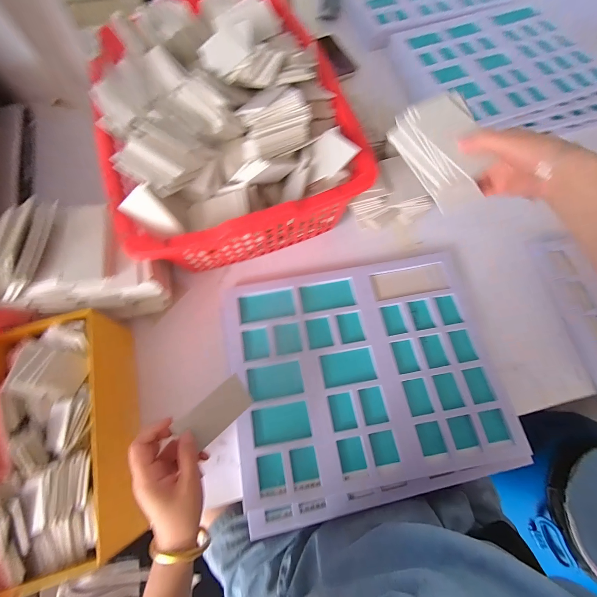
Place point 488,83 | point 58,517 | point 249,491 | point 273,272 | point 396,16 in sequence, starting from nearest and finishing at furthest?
point 58,517 < point 249,491 < point 273,272 < point 488,83 < point 396,16

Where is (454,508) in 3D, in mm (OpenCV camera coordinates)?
(219, 295, 404)

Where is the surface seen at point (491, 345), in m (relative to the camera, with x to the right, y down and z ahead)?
(0.354, 0.086, 0.526)

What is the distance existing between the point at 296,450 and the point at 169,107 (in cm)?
54.8

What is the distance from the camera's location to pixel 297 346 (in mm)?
487

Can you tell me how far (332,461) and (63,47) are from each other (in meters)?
1.095

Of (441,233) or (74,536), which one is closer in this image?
(74,536)

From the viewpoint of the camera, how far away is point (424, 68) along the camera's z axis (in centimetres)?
67.4

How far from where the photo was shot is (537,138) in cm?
30.0

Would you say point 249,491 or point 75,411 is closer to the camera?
point 75,411

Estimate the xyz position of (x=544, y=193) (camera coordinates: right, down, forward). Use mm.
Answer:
(267, -114, 312)

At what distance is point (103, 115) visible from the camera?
1.509ft

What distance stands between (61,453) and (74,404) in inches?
2.24

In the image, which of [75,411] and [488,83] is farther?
[488,83]

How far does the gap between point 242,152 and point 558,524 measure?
93.8cm

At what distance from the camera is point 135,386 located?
47.6cm

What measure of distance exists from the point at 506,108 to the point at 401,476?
80.0cm

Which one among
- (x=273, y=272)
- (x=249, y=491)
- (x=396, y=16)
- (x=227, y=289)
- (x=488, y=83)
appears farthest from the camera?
(x=396, y=16)

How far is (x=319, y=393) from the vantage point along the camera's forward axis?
1.513 feet

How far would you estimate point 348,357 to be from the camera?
19.11 inches

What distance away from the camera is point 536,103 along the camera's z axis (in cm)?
64.6

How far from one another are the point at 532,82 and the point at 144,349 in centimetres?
102.6

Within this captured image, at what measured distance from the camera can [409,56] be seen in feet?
2.256
